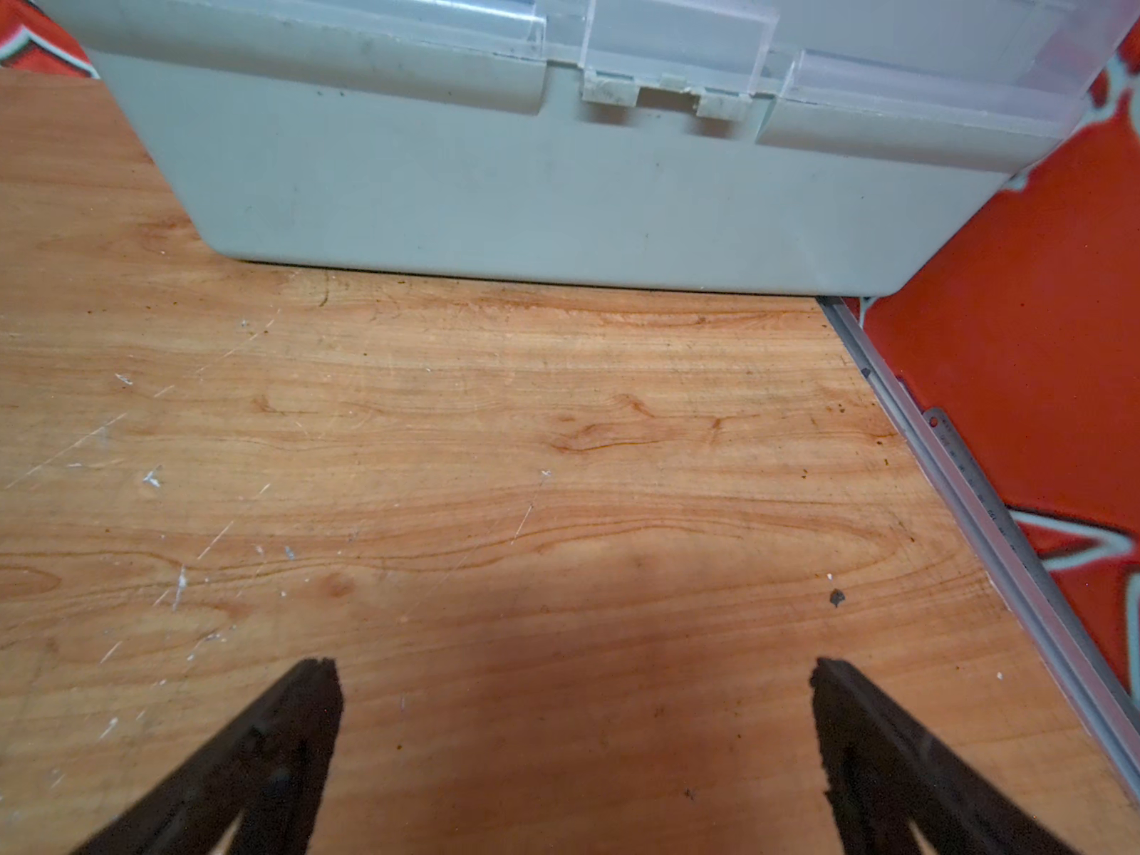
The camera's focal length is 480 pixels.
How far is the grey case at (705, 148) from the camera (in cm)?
20.6
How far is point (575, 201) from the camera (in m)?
0.224
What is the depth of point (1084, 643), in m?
0.219
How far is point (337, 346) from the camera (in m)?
0.222
